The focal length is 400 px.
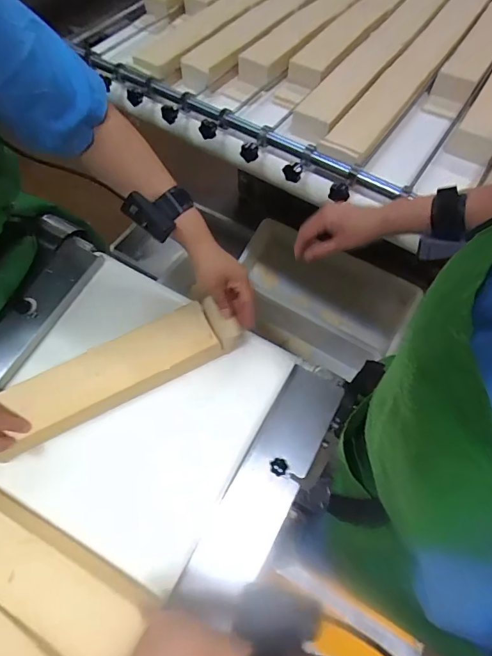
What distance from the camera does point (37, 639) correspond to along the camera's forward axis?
46.0cm

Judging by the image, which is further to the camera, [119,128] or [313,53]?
[313,53]

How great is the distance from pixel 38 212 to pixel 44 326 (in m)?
0.238

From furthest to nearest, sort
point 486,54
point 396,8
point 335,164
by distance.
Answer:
point 396,8 → point 486,54 → point 335,164

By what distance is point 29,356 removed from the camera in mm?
628

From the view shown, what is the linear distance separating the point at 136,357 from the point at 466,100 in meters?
0.884

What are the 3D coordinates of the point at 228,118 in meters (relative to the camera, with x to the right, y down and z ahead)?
(-0.036, -0.439, 0.822)

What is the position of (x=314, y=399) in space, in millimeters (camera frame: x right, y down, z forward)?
(98, 102, 582)

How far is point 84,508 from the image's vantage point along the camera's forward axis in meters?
0.585

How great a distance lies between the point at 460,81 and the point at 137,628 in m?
1.147

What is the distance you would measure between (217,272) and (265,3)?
96.7 centimetres

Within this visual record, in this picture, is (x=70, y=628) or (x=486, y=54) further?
(x=486, y=54)

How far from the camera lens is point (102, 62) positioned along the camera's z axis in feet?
3.094

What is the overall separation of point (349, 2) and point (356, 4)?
0.047 metres

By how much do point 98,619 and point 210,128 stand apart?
806 mm

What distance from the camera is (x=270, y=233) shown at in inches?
69.22

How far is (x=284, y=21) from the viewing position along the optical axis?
3.260 feet

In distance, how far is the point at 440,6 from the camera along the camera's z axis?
1.035m

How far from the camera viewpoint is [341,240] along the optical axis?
538mm

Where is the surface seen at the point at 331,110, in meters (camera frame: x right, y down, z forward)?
(0.175, -0.449, 0.811)

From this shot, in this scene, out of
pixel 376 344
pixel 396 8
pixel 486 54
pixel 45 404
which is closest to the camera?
pixel 45 404

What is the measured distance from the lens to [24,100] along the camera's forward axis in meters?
0.447

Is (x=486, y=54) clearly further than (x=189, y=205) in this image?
Yes
